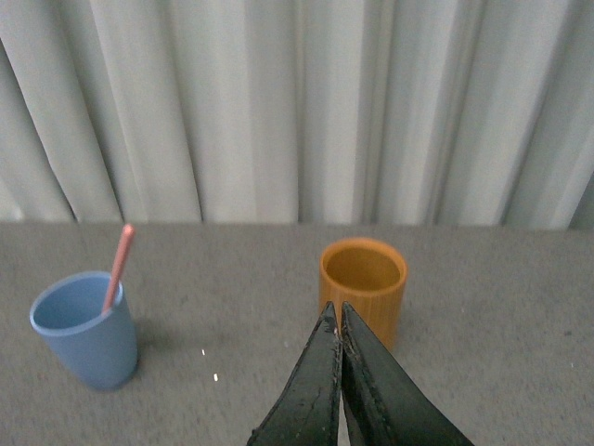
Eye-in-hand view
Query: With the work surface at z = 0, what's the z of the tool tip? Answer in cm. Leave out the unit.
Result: 27.6
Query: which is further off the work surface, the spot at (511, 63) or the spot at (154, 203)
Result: spot at (511, 63)
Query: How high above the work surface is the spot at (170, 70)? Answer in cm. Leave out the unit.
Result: 25.4
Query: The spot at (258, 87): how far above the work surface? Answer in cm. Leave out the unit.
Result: 23.3
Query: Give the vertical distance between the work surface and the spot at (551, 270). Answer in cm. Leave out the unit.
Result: 0.0
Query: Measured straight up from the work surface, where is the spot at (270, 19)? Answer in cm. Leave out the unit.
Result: 31.6
